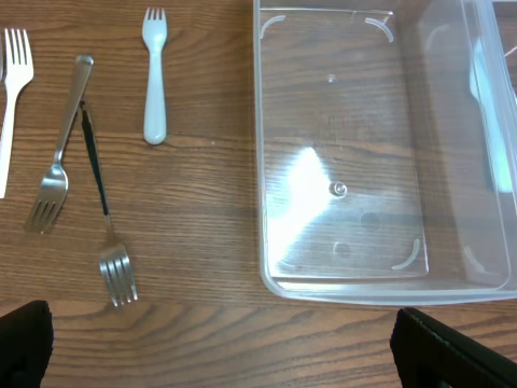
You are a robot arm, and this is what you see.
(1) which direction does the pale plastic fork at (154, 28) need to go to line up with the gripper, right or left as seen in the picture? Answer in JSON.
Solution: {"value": "right"}
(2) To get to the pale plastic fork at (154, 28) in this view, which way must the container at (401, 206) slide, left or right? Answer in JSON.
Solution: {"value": "left"}
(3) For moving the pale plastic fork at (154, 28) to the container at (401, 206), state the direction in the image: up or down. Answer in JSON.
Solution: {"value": "down"}
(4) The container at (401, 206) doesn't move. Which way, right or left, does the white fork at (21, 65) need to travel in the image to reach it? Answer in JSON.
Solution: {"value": "right"}
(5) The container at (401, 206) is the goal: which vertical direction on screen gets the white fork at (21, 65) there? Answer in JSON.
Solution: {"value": "down"}
